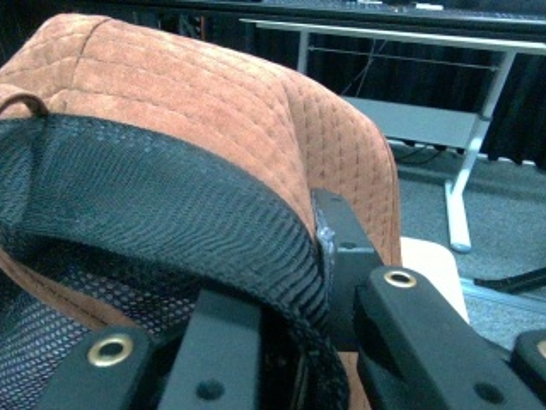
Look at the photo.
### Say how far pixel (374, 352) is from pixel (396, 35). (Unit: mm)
That's roughly 1113 millimetres.

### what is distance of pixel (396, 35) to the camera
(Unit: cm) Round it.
Pixel (396, 35) sits about 102 centimetres away.

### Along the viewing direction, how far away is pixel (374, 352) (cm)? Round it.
About 7 centimetres.

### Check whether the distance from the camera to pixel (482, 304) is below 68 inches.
Yep.

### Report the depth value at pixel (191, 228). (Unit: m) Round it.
That's 0.07 metres.

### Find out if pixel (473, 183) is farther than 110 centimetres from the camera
Yep.

